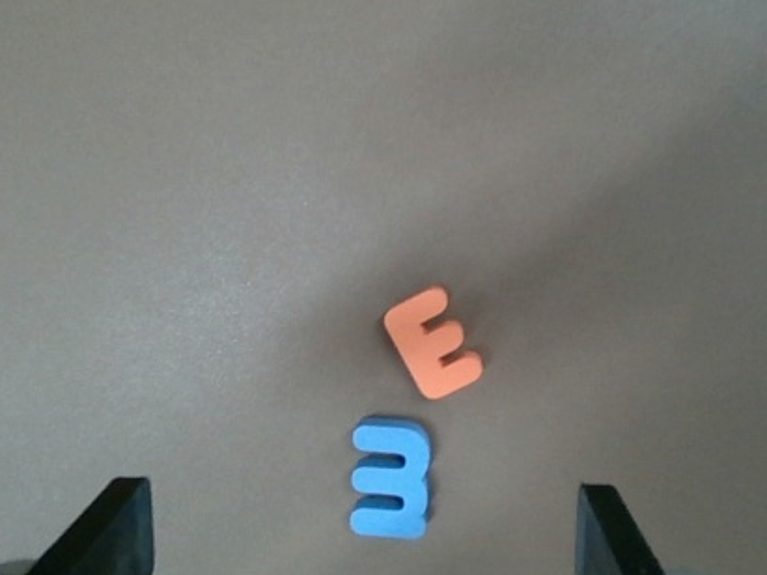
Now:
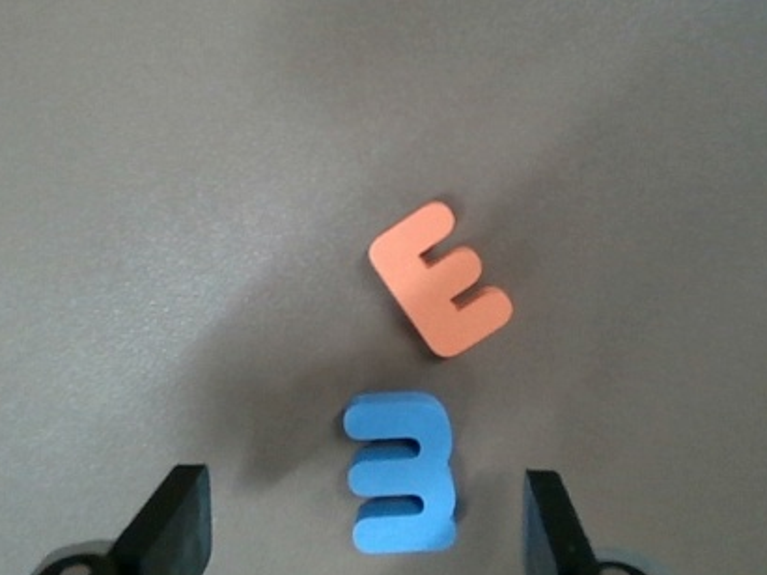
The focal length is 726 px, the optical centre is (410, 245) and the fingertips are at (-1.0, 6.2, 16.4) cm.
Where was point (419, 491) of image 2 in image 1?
[401, 494]
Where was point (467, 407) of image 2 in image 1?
[444, 436]
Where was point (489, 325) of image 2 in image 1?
[464, 380]
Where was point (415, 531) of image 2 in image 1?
[395, 522]
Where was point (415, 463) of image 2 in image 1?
[400, 473]
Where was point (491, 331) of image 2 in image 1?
[465, 384]
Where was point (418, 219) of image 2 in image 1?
[423, 298]
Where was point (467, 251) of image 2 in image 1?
[455, 324]
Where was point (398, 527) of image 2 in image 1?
[383, 518]
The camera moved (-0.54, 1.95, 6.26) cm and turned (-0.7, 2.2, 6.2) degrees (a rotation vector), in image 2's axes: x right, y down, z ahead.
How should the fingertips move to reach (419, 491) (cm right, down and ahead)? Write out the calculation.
In image 1: (401, 494)
Lens distortion: small
With the camera's turn undone = (401, 494) rotated by (0.7, -2.2, -6.2) degrees = (400, 485)
Shift in x = 400 - 419 = -19 px
Pixels from centre = 400 - 410 = -10 px
Depth = (focal length · move right - pixels from centre · move ahead) / shift = (726 · (-0.54) - (-10) · 6.26) / (-19) = (-392.04 - (-62.6)) / (-19) = -329.44 / (-19) = 17.3 cm
Right of the camera = (x - centre x) · depth / focal length = (419 - 410) · 17.3 / 726 = 0.2 cm
Down from the camera = (y - centre y) · depth / focal length = (491 - 245) · 17.3 / 726 = 5.9 cm
From the fingertips = (right, down, depth) - fingertips = (0.2, 5.9, 17.3) - (-1.0, 6.2, 16.4) = (1.2, -0.3, 0.9) cm
Between the fingers? maybe
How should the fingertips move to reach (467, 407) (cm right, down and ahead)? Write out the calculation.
In image 1: (444, 436)
Lens distortion: small
With the camera's turn undone = (444, 436) rotated by (0.7, -2.2, -6.2) degrees = (436, 423)
Shift in x = 436 - 467 = -31 px
Pixels from centre = 436 - 410 = 26 px
Depth = (focal length · move right - pixels from centre · move ahead) / shift = (726 · (-0.54) - 26 · 6.26) / (-31) = (-392.04 - 162.76) / (-31) = -554.8 / (-31) = 17.9 cm
Right of the camera = (x - centre x) · depth / focal length = (467 - 410) · 17.9 / 726 = 1.4 cm
Down from the camera = (y - centre y) · depth / focal length = (407 - 245) · 17.9 / 726 = 4.0 cm
From the fingertips = (right, down, depth) - fingertips = (1.4, 4.0, 17.9) - (-1.0, 6.2, 16.4) = (2.4, -2.2, 1.5) cm
Between the fingers? no
